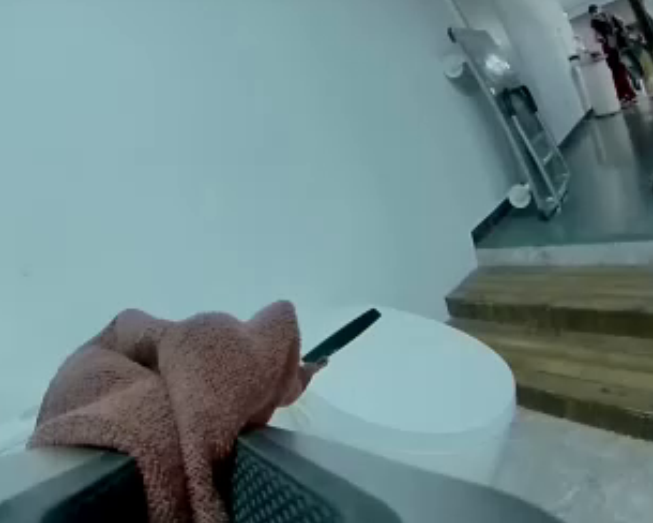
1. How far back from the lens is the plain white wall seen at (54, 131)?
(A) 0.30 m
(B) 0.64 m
B
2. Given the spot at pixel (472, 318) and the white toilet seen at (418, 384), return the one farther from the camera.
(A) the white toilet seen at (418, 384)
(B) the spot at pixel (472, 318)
B
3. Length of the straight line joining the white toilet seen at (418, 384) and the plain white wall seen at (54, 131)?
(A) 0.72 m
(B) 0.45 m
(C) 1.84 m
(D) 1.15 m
D
